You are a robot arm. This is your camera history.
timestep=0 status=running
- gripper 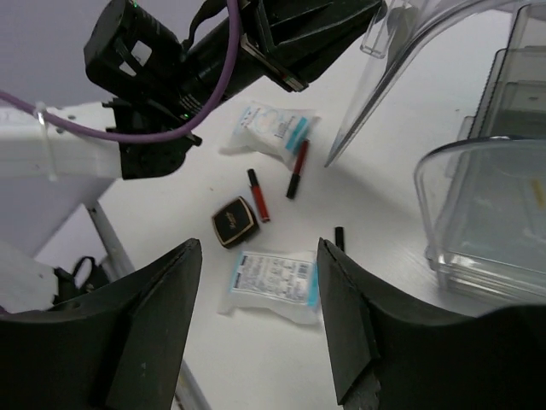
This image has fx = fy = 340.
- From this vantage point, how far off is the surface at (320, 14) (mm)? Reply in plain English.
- Looking through the camera, the surface at (320, 14) is about 245 millimeters away.
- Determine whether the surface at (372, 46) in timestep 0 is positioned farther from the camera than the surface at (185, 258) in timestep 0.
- Yes.
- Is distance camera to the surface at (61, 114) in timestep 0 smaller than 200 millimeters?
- No.
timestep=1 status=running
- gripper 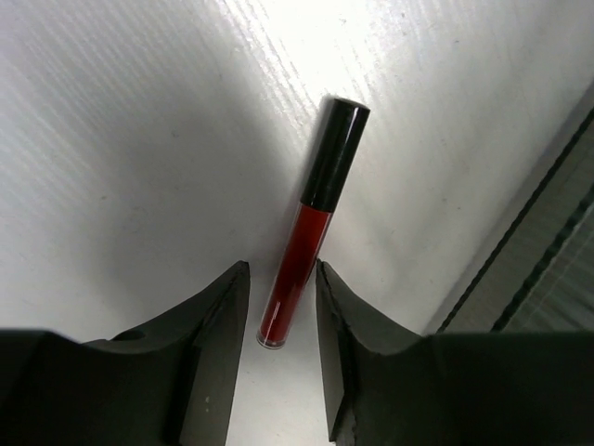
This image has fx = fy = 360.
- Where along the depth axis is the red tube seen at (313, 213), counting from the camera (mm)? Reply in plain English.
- The red tube seen at (313, 213) appears at a camera distance of 135 millimeters.
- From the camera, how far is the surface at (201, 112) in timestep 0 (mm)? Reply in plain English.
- The surface at (201, 112) in timestep 0 has a depth from the camera of 298 millimeters.
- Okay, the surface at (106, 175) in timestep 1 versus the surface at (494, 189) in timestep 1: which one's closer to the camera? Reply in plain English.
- Depth-wise, of the surface at (106, 175) in timestep 1 and the surface at (494, 189) in timestep 1, the nearer is the surface at (106, 175) in timestep 1.
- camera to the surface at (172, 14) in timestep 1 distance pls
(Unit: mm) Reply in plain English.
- The surface at (172, 14) in timestep 1 appears at a camera distance of 109 millimeters.
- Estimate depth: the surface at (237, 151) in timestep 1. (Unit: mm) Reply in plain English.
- The camera sees the surface at (237, 151) in timestep 1 at a depth of 129 millimeters.
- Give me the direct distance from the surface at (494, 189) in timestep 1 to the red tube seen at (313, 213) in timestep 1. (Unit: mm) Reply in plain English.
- Straight-line distance, the surface at (494, 189) in timestep 1 to the red tube seen at (313, 213) in timestep 1: 81 millimeters.
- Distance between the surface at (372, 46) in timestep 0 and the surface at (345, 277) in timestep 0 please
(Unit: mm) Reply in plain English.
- The 3D distance between the surface at (372, 46) in timestep 0 and the surface at (345, 277) in timestep 0 comes to 185 millimeters.
